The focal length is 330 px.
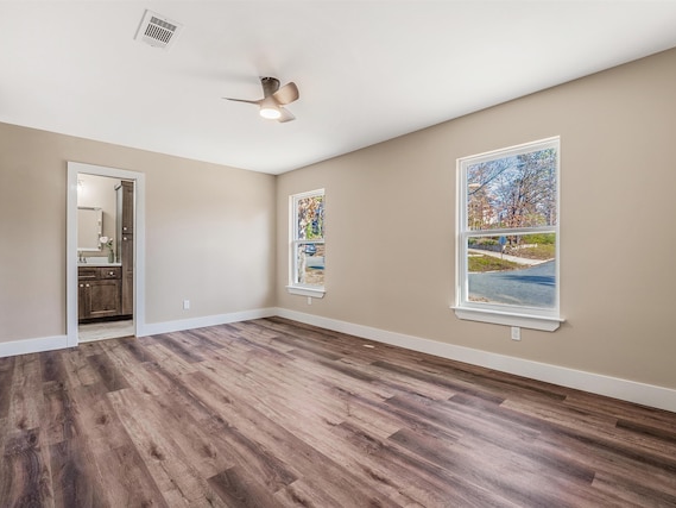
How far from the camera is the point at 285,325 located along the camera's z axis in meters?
5.19

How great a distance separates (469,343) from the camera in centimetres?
343

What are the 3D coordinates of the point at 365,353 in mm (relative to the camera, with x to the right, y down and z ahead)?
(308, 1139, 3781)

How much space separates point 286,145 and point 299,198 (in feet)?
4.68

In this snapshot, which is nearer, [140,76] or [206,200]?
[140,76]

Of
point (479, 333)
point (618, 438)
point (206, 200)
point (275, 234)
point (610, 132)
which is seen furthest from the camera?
point (275, 234)

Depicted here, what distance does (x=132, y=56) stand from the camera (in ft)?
7.78

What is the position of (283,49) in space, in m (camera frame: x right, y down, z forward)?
(-0.39, -1.44, 2.33)

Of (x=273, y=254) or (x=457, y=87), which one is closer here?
(x=457, y=87)

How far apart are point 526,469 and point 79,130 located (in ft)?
16.9

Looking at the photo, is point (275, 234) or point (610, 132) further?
point (275, 234)

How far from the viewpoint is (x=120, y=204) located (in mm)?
5738

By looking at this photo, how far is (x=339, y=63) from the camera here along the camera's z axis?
2.52 m

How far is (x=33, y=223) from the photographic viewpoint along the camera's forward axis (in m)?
3.71

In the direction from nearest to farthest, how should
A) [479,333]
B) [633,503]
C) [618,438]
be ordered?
[633,503] → [618,438] → [479,333]

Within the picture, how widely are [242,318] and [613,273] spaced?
15.8 feet

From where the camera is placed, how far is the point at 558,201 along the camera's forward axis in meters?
2.88

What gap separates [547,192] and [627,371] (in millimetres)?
1547

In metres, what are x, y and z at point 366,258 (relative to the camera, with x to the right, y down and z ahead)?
(0.38, 0.06, 4.49)

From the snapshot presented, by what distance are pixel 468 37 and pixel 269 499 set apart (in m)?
2.93

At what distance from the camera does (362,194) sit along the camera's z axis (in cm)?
454

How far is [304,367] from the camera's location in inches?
131

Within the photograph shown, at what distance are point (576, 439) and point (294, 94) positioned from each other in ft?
9.85
